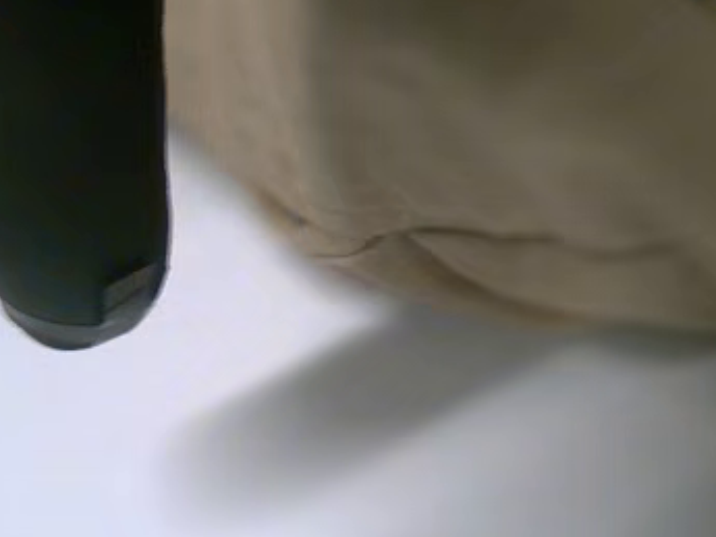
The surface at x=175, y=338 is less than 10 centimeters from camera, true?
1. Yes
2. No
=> 2
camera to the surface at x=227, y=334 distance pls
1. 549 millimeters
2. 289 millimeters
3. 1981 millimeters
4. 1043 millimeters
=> 2
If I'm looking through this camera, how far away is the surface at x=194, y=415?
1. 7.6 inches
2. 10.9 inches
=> 2
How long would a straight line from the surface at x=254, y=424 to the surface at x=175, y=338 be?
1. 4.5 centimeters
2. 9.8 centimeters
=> 1
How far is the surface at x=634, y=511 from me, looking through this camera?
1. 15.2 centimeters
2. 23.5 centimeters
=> 2
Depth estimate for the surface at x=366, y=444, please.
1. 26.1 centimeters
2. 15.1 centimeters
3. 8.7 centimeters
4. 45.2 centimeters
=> 1
